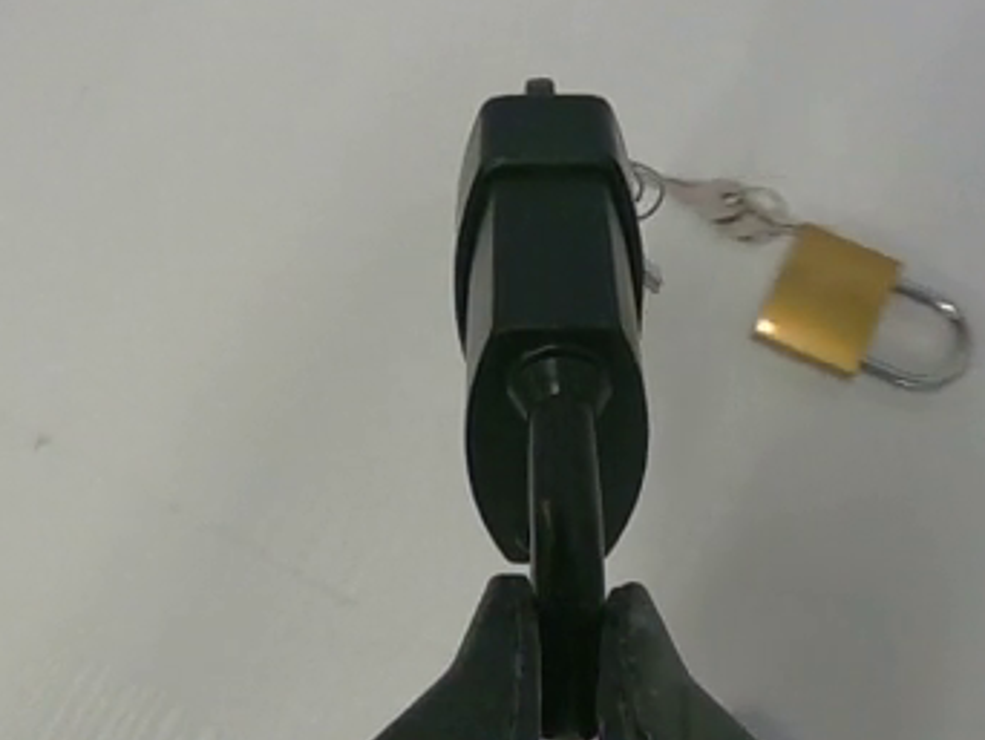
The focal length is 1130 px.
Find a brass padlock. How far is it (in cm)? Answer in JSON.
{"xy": [833, 289], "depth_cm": 31.6}
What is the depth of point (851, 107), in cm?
33.9
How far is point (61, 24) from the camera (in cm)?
36.6
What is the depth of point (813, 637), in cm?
30.5
